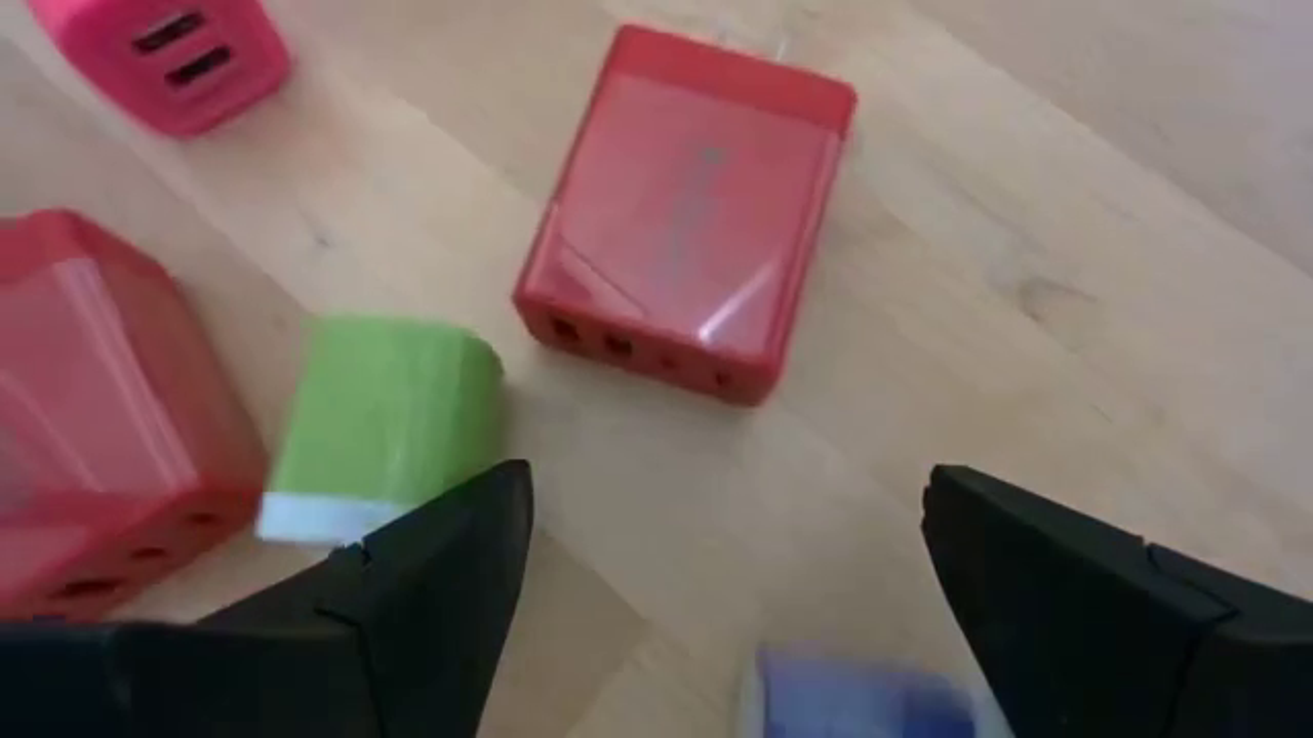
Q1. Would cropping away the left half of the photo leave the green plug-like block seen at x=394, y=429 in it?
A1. No

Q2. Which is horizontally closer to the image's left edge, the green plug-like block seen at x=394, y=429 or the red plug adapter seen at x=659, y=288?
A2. The green plug-like block

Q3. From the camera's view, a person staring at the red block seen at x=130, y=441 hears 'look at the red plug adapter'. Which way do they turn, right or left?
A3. Right

